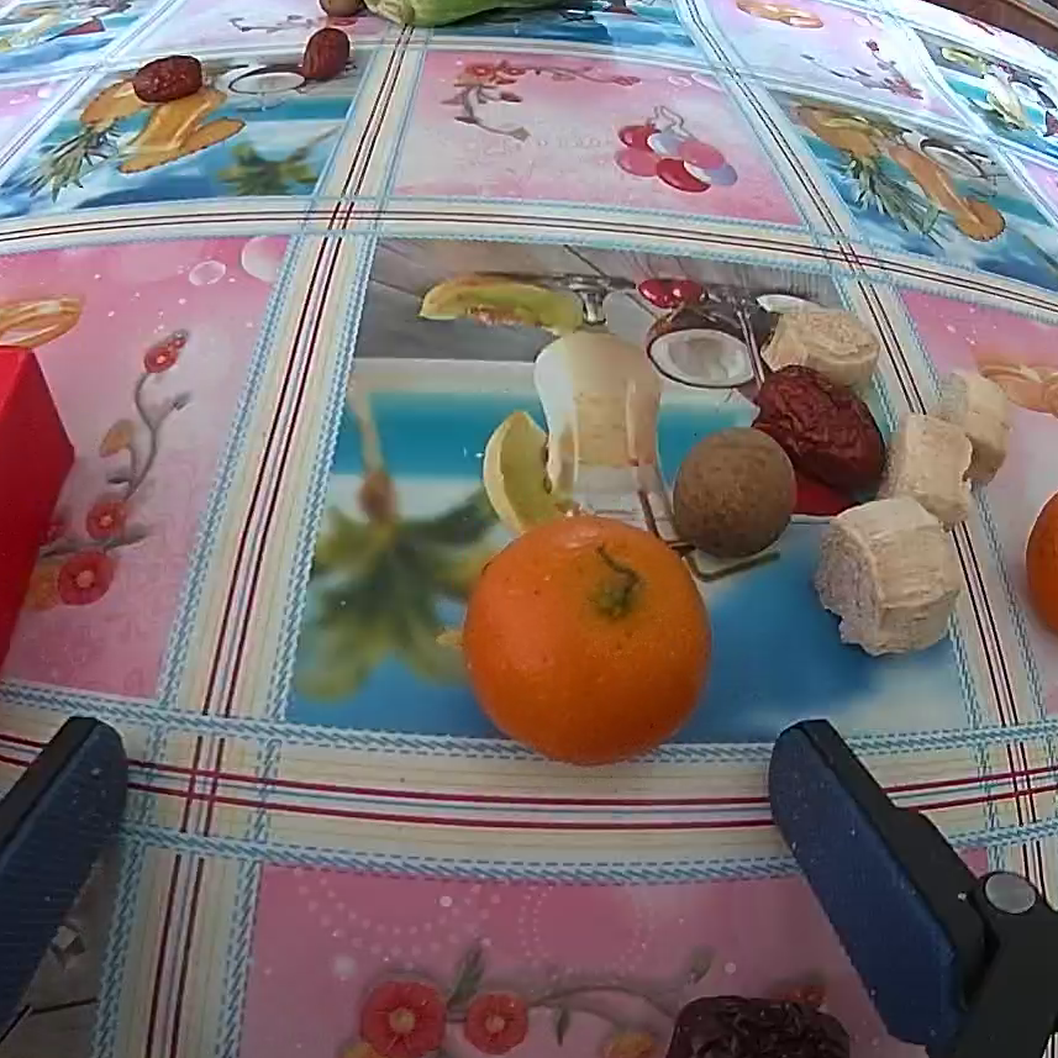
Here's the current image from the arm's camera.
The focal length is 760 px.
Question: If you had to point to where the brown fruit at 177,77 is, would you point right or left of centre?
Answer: left

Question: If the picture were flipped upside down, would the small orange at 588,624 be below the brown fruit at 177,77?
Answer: no

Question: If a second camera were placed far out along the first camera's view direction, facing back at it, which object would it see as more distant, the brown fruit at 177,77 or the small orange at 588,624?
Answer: the small orange

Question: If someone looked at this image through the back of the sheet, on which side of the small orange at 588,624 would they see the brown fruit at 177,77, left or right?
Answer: right

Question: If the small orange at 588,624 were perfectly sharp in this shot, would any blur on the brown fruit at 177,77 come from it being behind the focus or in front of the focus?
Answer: behind the focus

